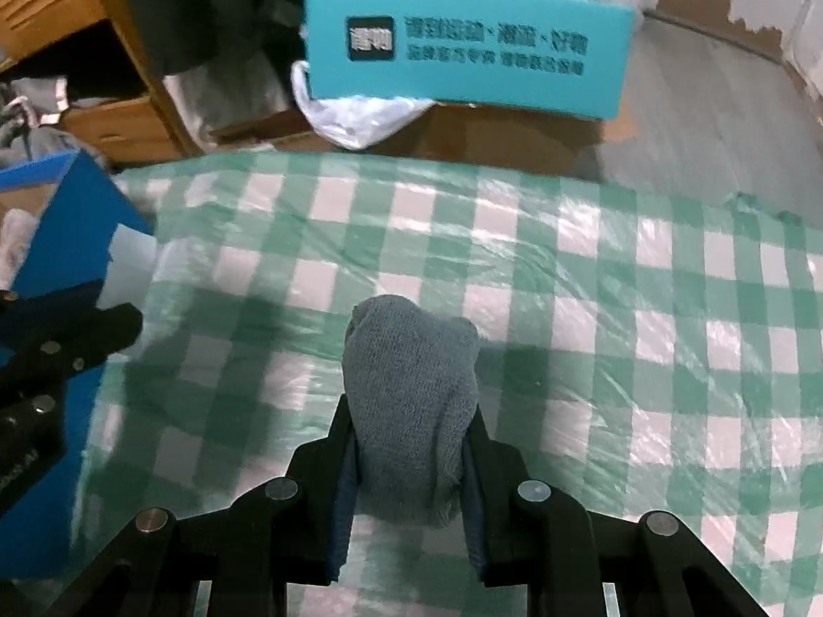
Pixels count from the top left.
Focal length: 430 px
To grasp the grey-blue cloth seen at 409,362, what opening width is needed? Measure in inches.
1.2 inches
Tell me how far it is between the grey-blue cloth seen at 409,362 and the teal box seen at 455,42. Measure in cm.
39.0 centimetres
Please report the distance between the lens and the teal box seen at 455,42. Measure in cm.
37.6 centimetres
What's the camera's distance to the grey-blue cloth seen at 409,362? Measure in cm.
10.5 centimetres
